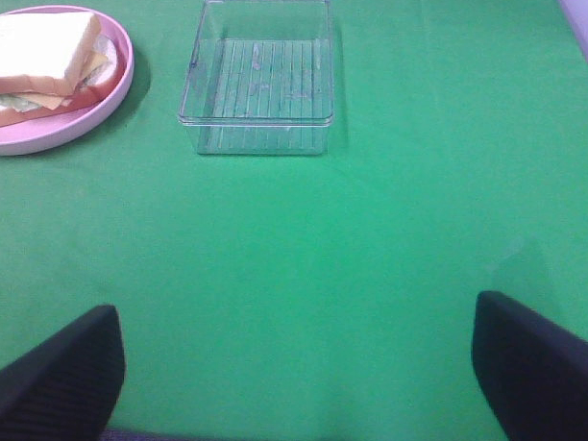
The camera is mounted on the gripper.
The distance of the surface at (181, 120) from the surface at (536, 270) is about 12.1 inches.
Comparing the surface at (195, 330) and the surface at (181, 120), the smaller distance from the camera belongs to the surface at (195, 330).
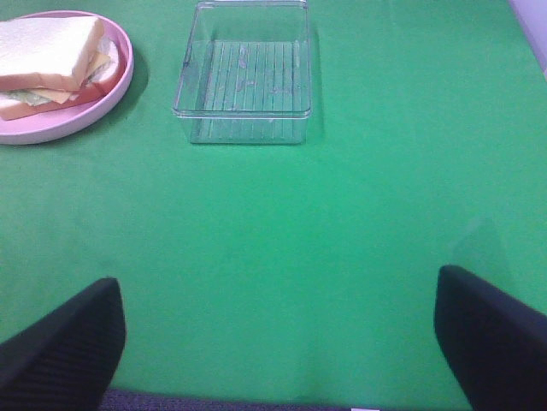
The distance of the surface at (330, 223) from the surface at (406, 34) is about 11.8 inches.
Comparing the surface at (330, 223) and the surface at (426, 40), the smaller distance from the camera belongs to the surface at (330, 223).
